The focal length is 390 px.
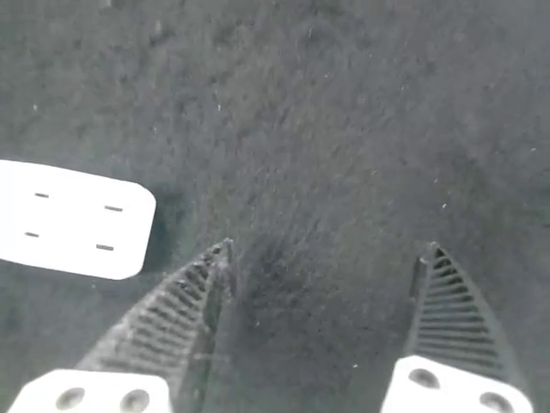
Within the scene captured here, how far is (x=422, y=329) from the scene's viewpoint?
0.091 metres

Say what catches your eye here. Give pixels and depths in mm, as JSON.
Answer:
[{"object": "outlet block", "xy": [70, 219], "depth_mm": 121}]

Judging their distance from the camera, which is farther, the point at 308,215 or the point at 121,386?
the point at 308,215

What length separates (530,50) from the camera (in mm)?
172

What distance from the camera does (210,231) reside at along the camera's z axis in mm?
142

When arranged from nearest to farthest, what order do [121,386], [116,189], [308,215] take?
[121,386]
[116,189]
[308,215]

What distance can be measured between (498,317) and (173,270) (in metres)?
0.126

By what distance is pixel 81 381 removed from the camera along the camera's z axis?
2.91 inches

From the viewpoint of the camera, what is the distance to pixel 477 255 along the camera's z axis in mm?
156

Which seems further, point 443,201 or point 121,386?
point 443,201

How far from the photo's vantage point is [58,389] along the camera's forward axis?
7.2cm

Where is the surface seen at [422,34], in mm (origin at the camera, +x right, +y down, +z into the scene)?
(64, -70, 165)

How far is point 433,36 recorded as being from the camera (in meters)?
0.165

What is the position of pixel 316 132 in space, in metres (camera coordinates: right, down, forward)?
(0.018, -0.027, 0.152)

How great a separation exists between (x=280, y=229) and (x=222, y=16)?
85 mm

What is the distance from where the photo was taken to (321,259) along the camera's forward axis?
0.479 ft

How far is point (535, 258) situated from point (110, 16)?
0.192 m

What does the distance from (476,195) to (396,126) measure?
4.3cm
